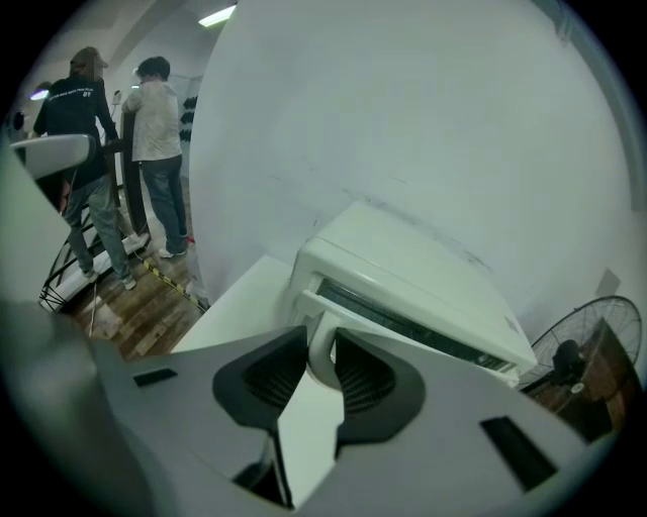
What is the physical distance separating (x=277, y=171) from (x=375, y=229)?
1.025 feet

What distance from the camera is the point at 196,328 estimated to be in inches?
10.08

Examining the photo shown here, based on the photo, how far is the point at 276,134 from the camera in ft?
1.042

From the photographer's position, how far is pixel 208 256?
62.3cm

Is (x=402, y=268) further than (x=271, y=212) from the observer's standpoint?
No

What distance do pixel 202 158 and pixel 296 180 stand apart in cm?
37.7

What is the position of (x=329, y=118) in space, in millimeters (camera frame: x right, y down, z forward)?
(12, -310, 275)

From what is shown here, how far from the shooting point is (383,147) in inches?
11.03

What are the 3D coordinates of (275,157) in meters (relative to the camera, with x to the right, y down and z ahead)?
(-0.127, -0.259, 0.348)

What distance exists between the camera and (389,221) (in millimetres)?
295

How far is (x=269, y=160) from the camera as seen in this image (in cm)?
35.6

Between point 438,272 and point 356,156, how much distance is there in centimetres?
29.1

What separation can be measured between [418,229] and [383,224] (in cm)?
16.2

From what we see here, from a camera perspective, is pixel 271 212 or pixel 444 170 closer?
pixel 444 170

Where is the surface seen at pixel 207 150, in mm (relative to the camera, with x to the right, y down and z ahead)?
(-387, -351, 373)

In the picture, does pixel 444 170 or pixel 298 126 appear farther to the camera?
pixel 298 126

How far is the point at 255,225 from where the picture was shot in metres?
0.471

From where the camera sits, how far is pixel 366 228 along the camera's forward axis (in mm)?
205

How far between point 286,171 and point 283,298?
0.341 m

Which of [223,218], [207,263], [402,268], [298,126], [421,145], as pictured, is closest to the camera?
[402,268]

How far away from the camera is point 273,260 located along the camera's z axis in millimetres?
506

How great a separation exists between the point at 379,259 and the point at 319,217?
285 millimetres

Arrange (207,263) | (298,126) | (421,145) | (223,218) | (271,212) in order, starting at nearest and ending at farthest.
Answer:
(421,145), (298,126), (271,212), (223,218), (207,263)
